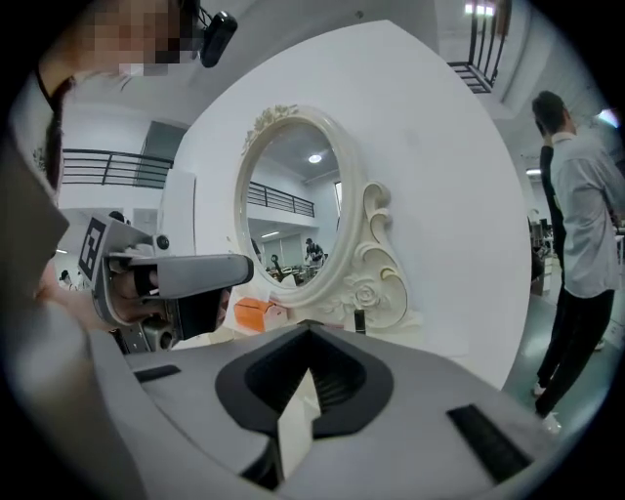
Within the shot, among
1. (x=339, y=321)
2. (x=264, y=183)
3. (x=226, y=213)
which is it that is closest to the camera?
(x=339, y=321)

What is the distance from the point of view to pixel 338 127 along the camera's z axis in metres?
0.285

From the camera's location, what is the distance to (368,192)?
26.9 cm

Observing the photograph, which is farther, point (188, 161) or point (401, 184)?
point (188, 161)

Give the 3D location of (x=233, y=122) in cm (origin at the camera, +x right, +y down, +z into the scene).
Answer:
(-46.8, -75.0, 64.6)

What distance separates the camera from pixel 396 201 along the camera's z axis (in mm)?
265

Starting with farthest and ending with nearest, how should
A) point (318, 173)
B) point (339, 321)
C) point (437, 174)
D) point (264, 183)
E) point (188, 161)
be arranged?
point (188, 161)
point (264, 183)
point (318, 173)
point (339, 321)
point (437, 174)

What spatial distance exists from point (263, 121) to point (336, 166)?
34.4 centimetres

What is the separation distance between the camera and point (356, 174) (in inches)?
10.95

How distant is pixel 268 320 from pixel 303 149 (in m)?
0.497

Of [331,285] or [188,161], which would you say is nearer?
[331,285]

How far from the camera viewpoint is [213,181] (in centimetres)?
74.9

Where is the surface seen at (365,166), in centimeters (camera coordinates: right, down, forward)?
(11.7, -18.6, 29.3)

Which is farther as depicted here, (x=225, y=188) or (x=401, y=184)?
(x=225, y=188)

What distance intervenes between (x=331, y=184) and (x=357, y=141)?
0.124 meters

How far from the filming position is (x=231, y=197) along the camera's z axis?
1.751ft

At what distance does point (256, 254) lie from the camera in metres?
0.548

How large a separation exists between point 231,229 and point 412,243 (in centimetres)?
59.0

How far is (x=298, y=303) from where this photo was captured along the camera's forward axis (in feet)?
1.208

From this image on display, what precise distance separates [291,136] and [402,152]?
1.158 feet

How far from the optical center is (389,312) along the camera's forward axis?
0.265m

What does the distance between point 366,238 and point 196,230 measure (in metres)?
1.165

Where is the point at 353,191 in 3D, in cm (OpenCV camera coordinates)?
(8.1, -11.8, 28.3)
